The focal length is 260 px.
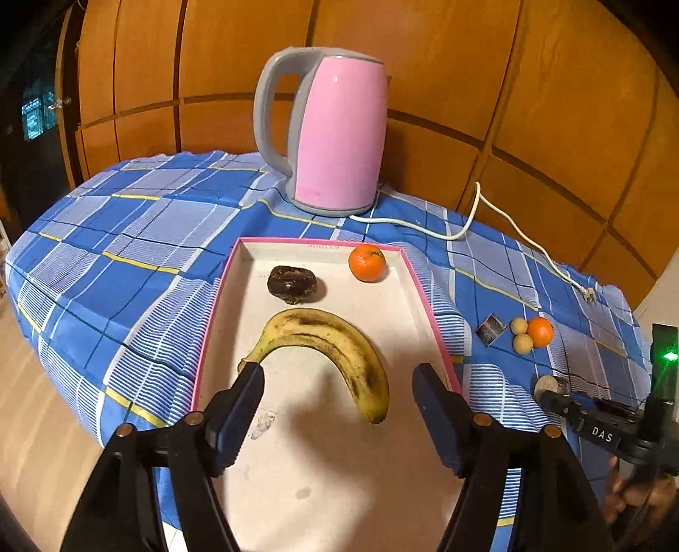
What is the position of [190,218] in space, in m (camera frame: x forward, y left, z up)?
(0.334, 0.220, 0.117)

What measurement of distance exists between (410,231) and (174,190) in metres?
0.433

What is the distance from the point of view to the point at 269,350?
0.665 ft

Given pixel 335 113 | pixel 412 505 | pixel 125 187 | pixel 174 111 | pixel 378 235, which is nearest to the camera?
pixel 412 505

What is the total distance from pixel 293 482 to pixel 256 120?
36.8 centimetres

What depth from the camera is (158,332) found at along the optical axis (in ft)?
0.646

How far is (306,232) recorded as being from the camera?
33.5 centimetres

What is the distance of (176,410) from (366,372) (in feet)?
0.454

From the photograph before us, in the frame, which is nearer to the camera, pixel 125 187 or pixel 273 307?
pixel 273 307

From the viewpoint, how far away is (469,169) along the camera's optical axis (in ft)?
1.401

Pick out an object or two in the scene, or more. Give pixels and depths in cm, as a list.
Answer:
- dark wrinkled fruit (293, 283): 22.3 cm
- pink kettle (335, 132): 28.2 cm
- pink-rimmed white tray (429, 314): 22.8 cm
- spotted banana (340, 344): 19.5 cm
- blue checked tablecloth (127, 238): 28.9 cm

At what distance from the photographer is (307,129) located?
283 mm

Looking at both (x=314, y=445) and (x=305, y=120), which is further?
(x=305, y=120)

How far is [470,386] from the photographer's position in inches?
8.27

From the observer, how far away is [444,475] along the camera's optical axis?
0.493 ft

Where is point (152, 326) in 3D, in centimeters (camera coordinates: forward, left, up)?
(20.1, 17.5, -2.8)

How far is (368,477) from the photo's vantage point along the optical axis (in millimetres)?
148

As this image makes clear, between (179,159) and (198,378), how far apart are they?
61.7cm
